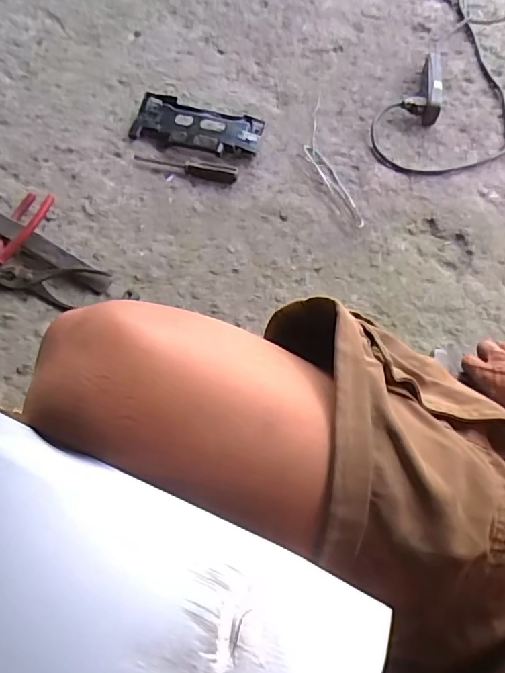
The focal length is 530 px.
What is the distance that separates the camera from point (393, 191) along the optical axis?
845mm

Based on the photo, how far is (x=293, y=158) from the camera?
86.0 centimetres

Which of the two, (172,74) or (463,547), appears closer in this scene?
(463,547)

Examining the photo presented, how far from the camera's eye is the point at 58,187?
2.636 feet

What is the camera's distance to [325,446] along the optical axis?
244 mm

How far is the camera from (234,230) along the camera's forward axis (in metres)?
0.790

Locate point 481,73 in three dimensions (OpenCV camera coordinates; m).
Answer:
(0.439, -0.505, 1.017)

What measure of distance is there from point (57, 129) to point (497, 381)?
75.9 cm

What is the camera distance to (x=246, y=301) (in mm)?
735

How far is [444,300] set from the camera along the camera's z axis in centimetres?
75.5

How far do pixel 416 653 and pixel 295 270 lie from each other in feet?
1.800

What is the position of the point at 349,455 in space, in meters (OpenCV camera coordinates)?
(0.045, 0.054, 0.243)

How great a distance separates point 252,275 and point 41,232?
0.309m

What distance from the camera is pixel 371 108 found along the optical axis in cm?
93.5

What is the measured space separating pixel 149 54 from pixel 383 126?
0.449 m

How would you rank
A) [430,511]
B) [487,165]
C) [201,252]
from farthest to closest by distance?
[487,165] > [201,252] > [430,511]

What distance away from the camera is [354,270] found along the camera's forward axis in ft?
2.522

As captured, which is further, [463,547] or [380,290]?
[380,290]

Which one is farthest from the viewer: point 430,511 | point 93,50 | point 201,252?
point 93,50

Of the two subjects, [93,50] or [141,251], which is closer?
[141,251]

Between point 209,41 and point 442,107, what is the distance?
453 mm

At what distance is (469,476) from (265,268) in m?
0.525

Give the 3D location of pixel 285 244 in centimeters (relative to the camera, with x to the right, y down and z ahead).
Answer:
(4.8, -13.6, 78.4)
